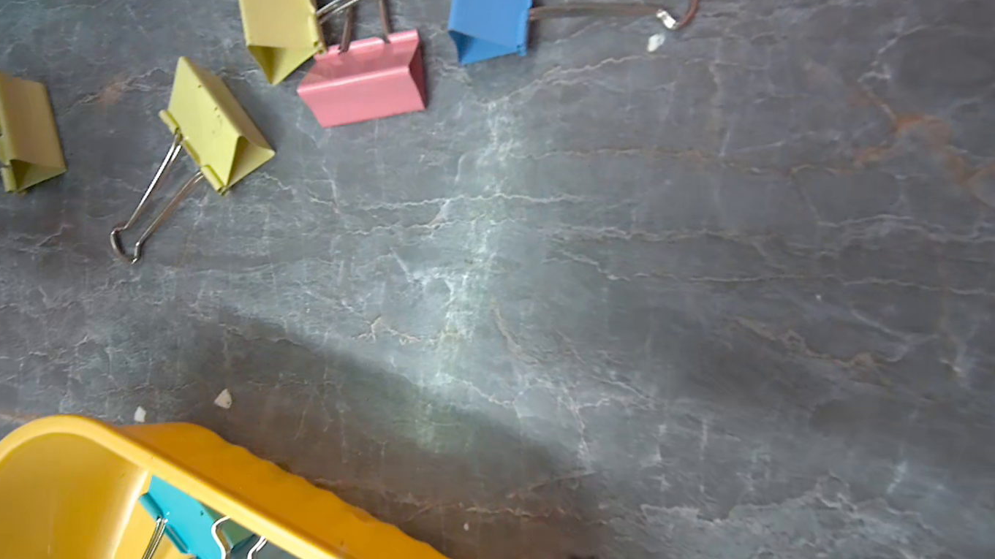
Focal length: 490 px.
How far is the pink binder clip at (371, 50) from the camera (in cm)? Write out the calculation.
True size ≈ 4.9 cm
Edge pixels: (315, 61), (420, 42)
Apparent size = √((420 - 315)² + (61 - 42)²) = 107 px
Depth = focal length × true size / apparent size = 490 × 4.9 / 107 = 22.4 cm
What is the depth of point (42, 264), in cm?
27.0
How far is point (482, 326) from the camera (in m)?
0.211
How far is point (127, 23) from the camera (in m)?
0.268
